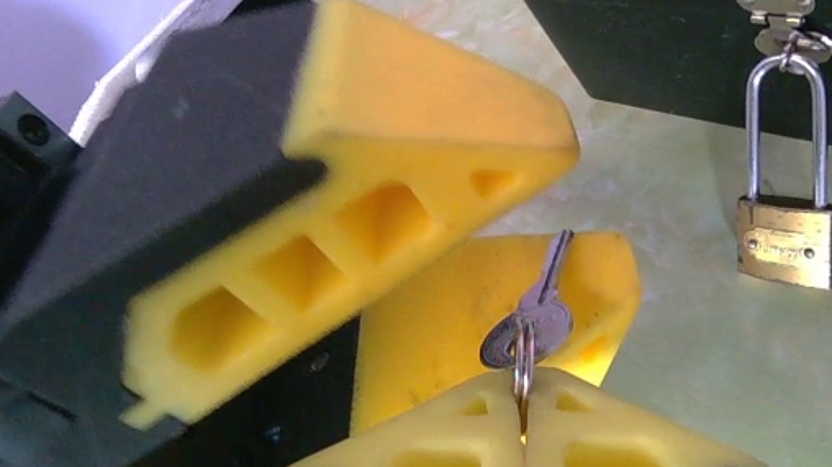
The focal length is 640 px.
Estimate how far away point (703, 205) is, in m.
0.244
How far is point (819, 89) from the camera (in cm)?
18.7
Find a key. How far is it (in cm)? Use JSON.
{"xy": [541, 305], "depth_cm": 10.6}
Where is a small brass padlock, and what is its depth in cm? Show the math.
Location: (788, 235)
Opposite edges: (782, 283), (798, 54)
Size in pixels = √((798 − 782)² + (283 − 54)²) = 230 px
True size ≈ 7.2 cm
Distance = focal length × true size ÷ size in pixels = 640 × 7.2 ÷ 230 = 20.0 cm
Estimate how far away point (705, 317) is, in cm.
21.9
